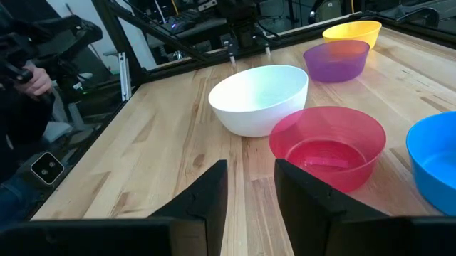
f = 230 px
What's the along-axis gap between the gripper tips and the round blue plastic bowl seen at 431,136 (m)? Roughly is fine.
0.12 metres
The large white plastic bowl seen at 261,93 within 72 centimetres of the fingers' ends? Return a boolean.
true
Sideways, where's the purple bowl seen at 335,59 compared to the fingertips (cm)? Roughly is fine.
right 18 centimetres
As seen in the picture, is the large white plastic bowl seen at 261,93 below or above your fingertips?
above
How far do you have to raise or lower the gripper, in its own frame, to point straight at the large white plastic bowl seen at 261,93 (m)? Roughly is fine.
down 0.03 metres
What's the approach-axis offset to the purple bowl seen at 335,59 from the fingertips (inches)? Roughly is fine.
14 inches
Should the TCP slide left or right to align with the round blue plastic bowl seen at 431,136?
right
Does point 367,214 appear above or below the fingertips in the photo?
below
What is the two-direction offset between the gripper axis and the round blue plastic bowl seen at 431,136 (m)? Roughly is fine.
right 0.19 metres and down 0.03 metres
